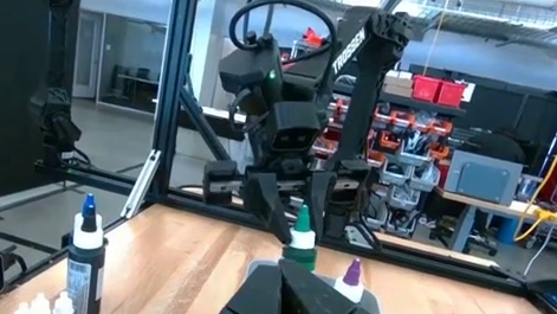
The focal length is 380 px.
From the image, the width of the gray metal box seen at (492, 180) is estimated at 22 cm.
